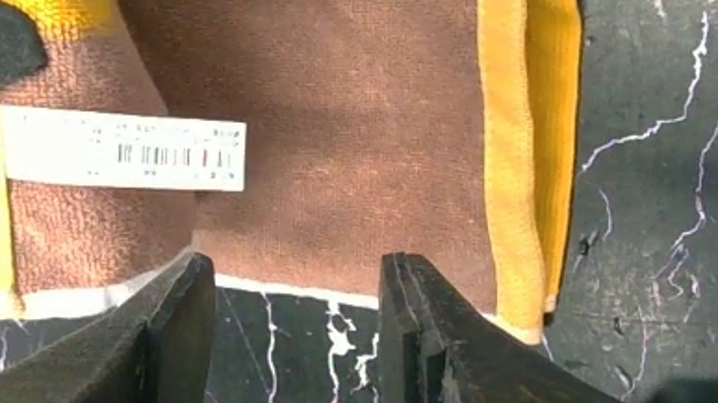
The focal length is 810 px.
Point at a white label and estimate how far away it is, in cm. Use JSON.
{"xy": [104, 149], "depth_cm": 17.6}
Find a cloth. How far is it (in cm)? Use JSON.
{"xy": [379, 36], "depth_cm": 25.5}
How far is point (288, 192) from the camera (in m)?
0.281
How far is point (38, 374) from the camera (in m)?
0.088
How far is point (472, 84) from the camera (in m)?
0.246
